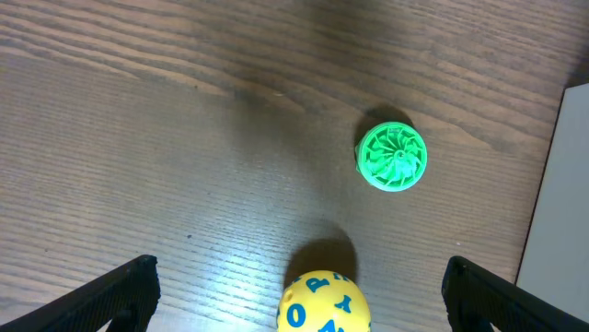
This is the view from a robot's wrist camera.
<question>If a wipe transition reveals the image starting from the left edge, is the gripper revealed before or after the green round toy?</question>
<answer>before</answer>
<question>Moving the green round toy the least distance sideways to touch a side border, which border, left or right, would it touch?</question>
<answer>right</answer>
